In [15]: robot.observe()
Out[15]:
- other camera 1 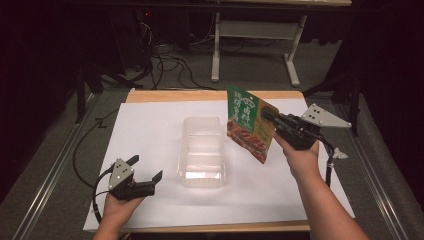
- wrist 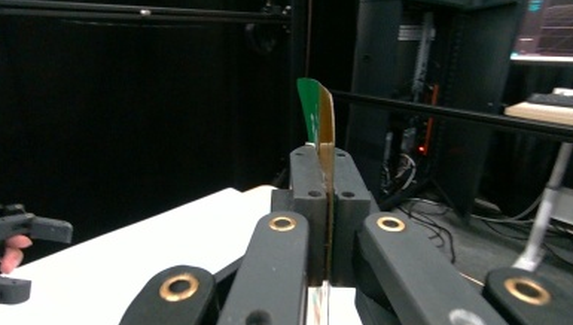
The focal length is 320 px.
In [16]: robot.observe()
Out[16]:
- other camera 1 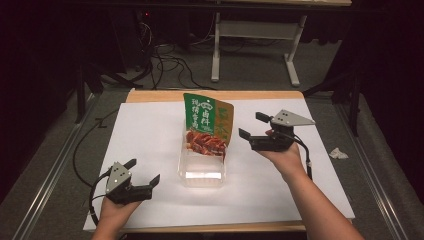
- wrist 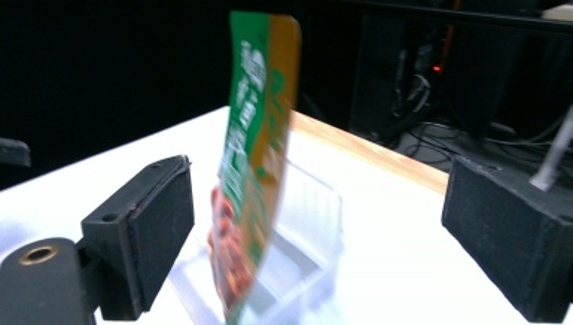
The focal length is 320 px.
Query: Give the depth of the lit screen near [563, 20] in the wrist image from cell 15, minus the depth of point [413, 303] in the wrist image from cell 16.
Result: 0.86 m.
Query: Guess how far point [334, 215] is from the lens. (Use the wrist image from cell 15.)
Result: 0.08 m.
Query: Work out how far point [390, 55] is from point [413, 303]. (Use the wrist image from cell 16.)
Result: 1.37 m.
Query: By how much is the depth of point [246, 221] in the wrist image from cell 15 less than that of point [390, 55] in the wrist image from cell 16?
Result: 0.86 m.
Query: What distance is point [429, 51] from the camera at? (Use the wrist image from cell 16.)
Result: 1.75 m.
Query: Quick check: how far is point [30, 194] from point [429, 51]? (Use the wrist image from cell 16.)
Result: 1.85 m.
